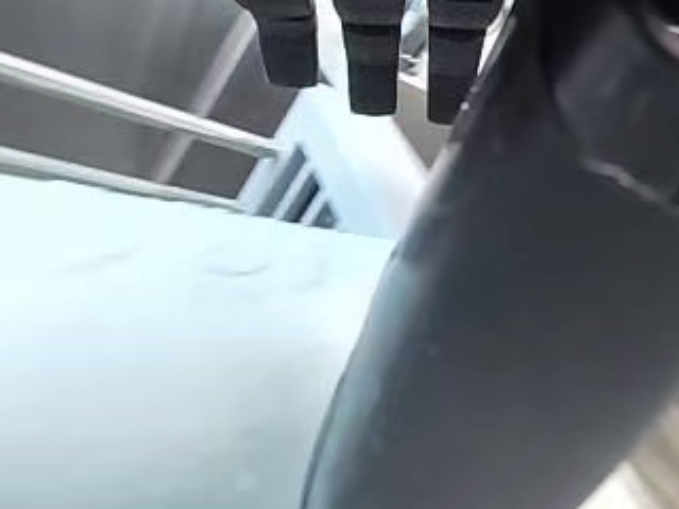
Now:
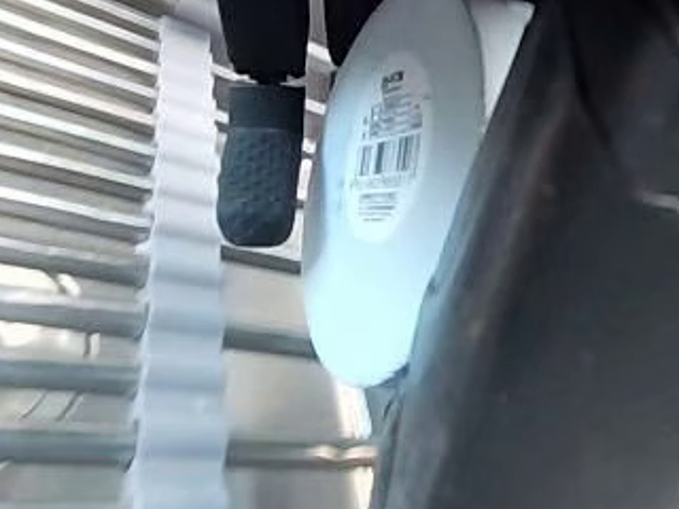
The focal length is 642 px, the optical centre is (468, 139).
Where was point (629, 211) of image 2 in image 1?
on the gripper
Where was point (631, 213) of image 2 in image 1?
on the gripper
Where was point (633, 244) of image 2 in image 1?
on the gripper
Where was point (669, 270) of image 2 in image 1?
on the gripper
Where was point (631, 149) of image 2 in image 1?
on the gripper
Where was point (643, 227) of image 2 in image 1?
on the gripper
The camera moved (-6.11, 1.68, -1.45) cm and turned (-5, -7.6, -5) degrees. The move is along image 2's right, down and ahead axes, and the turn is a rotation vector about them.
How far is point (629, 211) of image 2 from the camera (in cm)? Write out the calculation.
In image 1: it moves with the camera, so can't triangulate
Estimated depth ≈ 6.2 cm
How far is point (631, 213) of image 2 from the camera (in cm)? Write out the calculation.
In image 1: it moves with the camera, so can't triangulate
Estimated depth ≈ 6.2 cm
